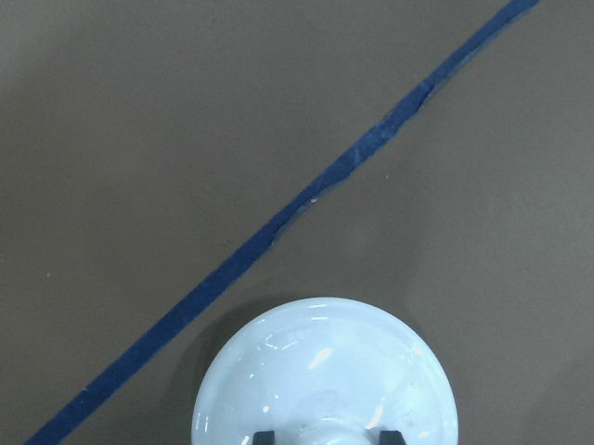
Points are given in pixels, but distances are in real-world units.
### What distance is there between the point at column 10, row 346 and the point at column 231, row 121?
around 0.134 m

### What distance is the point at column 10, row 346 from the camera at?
around 0.181 m

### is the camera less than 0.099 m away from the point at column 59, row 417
no

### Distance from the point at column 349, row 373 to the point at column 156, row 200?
around 0.107 m

